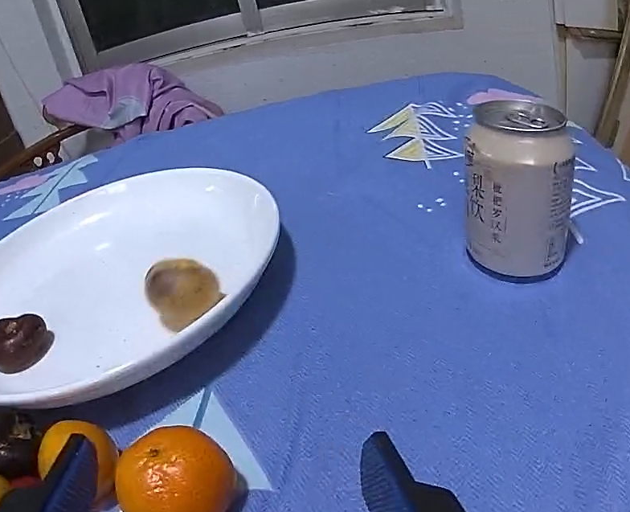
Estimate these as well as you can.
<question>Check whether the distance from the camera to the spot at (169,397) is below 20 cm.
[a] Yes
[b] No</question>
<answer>b</answer>
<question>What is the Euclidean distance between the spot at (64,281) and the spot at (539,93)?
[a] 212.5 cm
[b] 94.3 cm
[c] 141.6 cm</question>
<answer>c</answer>
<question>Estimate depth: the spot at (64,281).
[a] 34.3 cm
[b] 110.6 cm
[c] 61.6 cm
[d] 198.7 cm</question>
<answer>a</answer>
